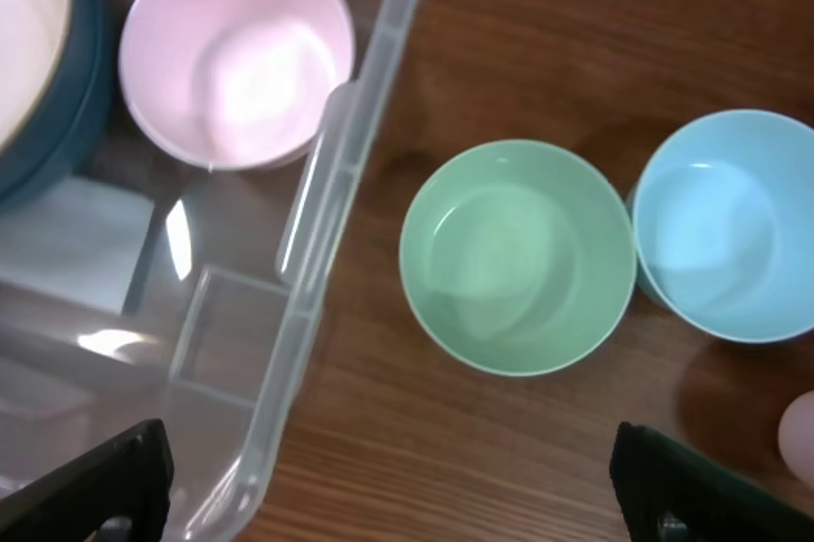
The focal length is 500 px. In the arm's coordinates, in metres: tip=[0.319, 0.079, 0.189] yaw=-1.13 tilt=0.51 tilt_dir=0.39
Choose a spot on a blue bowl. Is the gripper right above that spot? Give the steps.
Blue bowl: pixel (752, 223)
Where the gripper would land: (396, 350)
Offset right in the image ≈ 0.213 m
Offset up in the image ≈ 0.076 m
Image right, in the arm's axes = (cos(yaw), sin(yaw)) = (cos(-1.13), sin(-1.13)) = (0.427, -0.904)
Image up, in the arm's axes = (-sin(yaw), cos(yaw)) = (0.904, 0.427)
Move = offset right × image right + offset up × image up = 0.213 × (0.427, -0.904) + 0.076 × (0.904, 0.427) = (0.160, -0.160) m
New position = tip + move = (0.319, 0.079) + (0.160, -0.160) = (0.479, -0.081) m
Length of the move = √(0.160² + (-0.160)²) = 0.226 m
Lined up (within 0.02 m)? 0.226 ≥ 0.02, so no
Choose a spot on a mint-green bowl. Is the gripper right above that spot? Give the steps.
Mint-green bowl: pixel (518, 256)
Where the gripper would land: (396, 350)
Offset right in the image ≈ 0.072 m
Offset up in the image ≈ 0.056 m
Image right, in the arm's axes = (cos(yaw), sin(yaw)) = (cos(-1.13), sin(-1.13)) = (0.427, -0.904)
Image up, in the arm's axes = (-sin(yaw), cos(yaw)) = (0.904, 0.427)
Move = offset right × image right + offset up × image up = 0.072 × (0.427, -0.904) + 0.056 × (0.904, 0.427) = (0.081, -0.041) m
New position = tip + move = (0.319, 0.079) + (0.081, -0.041) = (0.400, 0.038) m
Length of the move = √(0.081² + (-0.041)²) = 0.091 m
Lined up (within 0.02 m)? 0.091 ≥ 0.02, so no
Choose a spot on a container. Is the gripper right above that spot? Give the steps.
Container: pixel (42, 370)
Where the gripper would land: (396, 350)
Offset right in the image ≈ -0.207 m
Offset up in the image ≈ -0.013 m
Image right, in the arm's axes = (cos(yaw), sin(yaw)) = (cos(-1.13), sin(-1.13)) = (0.427, -0.904)
Image up, in the arm's axes = (-sin(yaw), cos(yaw)) = (0.904, 0.427)
Move = offset right × image right + offset up × image up = -0.207 × (0.427, -0.904) + (-0.013) × (0.904, 0.427) = (-0.100, 0.182) m
New position = tip + move = (0.319, 0.079) + (-0.100, 0.182) = (0.219, 0.261) m
Length of the move = √((-0.100)² + 0.182²) = 0.208 m
Lined up (within 0.02 m)? 0.208 ≥ 0.02, so no
